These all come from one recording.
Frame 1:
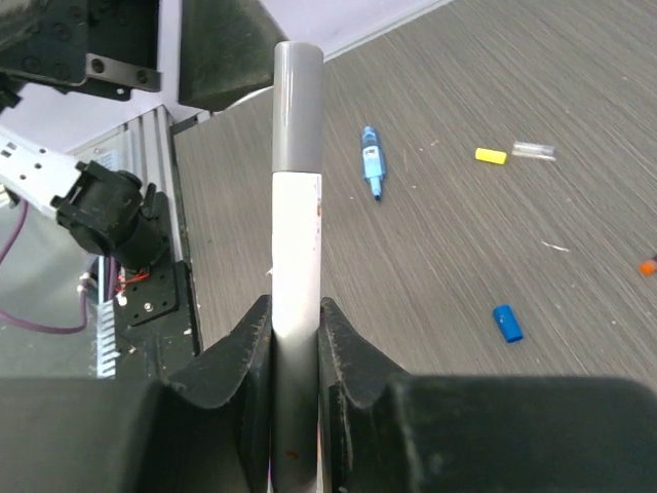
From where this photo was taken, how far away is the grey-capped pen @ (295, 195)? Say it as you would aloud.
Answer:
Four inches
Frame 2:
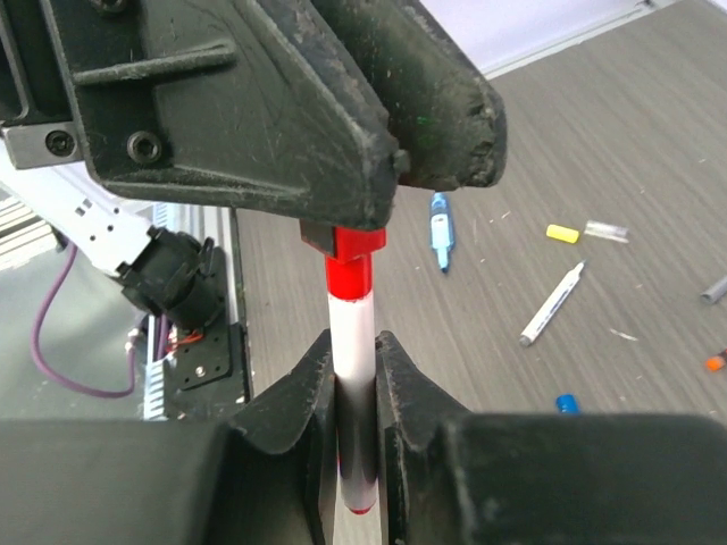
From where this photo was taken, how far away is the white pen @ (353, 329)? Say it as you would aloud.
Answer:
Four inches
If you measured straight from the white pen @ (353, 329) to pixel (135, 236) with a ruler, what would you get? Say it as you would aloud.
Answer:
Seventeen inches
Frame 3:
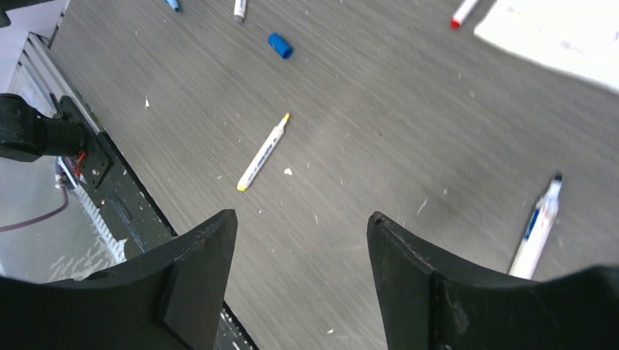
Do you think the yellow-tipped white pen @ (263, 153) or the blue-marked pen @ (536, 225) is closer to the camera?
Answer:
The blue-marked pen
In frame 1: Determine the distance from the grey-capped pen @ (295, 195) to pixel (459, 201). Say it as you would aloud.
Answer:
Sixteen inches
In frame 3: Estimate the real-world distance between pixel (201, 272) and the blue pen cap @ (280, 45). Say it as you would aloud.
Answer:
Thirteen inches
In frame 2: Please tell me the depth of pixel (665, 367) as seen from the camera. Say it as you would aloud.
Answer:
Seventeen inches
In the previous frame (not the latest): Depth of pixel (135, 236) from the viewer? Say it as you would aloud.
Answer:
Nineteen inches
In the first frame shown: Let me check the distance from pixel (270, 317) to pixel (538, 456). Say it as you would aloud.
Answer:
Four inches
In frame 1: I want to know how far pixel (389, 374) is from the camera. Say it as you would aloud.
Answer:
Three inches
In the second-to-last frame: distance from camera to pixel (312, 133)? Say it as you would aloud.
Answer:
Three inches
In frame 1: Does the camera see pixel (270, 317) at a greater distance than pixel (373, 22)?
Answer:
Nope
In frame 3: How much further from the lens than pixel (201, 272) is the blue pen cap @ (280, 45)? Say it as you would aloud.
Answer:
Ten inches
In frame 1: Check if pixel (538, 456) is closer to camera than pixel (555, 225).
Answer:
Yep
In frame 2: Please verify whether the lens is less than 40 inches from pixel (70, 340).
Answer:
Yep
